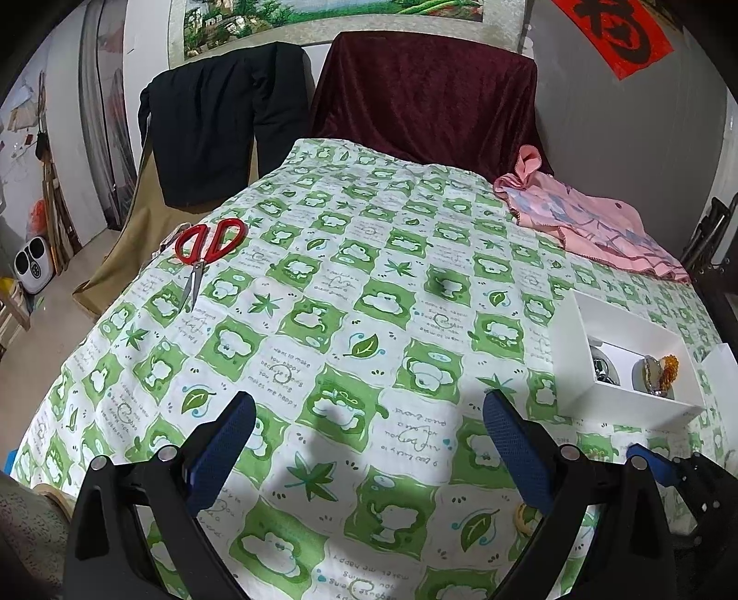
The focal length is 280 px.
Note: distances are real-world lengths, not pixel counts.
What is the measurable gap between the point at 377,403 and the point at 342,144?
1.723 feet

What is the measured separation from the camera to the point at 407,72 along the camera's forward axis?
395 mm

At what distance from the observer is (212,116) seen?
0.53 m

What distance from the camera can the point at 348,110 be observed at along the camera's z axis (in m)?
0.48

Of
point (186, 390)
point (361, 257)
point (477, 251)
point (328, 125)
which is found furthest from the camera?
point (328, 125)

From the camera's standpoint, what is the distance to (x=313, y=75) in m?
0.54

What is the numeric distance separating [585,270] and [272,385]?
1.266 feet

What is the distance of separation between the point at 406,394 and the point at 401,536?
0.09 m

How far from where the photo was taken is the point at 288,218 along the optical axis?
12.76 inches

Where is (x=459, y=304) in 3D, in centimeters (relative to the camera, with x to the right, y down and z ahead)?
(7.6, -0.8, 23.4)

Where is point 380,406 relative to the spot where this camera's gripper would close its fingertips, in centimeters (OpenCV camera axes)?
(0.6, 2.2, 3.6)

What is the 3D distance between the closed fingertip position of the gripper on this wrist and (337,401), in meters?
0.05

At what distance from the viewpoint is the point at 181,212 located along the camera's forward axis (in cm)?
71.0

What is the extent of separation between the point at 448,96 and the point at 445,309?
17.86 inches

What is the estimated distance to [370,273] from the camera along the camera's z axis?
0.26 metres

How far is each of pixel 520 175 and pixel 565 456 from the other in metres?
0.54

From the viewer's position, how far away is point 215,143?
1.919 feet

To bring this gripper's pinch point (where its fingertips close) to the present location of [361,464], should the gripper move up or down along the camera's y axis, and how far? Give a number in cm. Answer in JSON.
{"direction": "down", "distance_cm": 4.8}

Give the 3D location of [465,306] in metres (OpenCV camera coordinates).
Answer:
(0.081, -0.006, 0.234)

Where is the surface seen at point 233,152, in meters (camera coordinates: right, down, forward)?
(-0.373, -0.439, 0.616)

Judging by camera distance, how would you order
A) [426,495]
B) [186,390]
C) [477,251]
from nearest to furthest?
[426,495] < [186,390] < [477,251]

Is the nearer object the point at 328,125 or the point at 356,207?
the point at 356,207

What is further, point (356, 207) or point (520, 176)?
point (520, 176)

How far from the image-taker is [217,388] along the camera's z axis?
16.4 cm

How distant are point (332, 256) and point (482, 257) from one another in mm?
159

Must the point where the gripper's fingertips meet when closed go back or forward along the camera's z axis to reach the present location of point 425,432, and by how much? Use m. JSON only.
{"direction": "forward", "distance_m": 0.026}

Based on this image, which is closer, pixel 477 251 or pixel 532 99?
pixel 477 251
